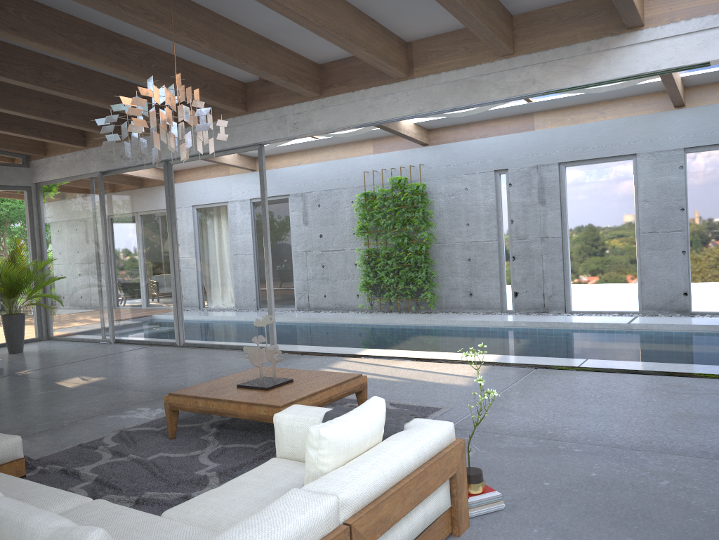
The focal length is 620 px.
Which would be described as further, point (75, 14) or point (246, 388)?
point (75, 14)

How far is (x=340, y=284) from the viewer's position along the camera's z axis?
12.6 metres

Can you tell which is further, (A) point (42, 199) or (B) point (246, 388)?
(A) point (42, 199)

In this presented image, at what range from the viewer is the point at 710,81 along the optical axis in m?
8.95

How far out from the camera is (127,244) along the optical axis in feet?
32.0

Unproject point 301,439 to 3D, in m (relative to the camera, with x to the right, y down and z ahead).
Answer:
(-0.29, 0.85, 3.12)

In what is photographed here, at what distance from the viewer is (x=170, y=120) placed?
3726 millimetres

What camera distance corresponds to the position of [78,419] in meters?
5.33

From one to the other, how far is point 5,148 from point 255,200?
4.66 m

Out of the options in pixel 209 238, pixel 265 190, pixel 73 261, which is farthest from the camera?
pixel 73 261

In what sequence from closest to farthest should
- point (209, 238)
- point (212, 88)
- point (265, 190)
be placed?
point (212, 88), point (265, 190), point (209, 238)

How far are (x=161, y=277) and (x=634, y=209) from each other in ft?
24.1

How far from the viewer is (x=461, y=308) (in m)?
11.3

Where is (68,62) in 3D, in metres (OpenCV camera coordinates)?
(-3.37, -2.40, 7.22)

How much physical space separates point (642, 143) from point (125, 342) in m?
8.63

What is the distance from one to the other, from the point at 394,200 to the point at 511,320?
327 centimetres

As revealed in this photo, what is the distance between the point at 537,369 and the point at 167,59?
17.1 ft

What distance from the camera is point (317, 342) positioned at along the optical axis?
30.5ft

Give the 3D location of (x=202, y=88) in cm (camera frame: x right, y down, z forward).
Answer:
(-186, -215, 739)

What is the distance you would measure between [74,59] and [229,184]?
277 centimetres

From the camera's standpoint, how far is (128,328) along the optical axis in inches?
389

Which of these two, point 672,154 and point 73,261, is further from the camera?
point 73,261

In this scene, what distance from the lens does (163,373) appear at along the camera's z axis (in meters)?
7.17
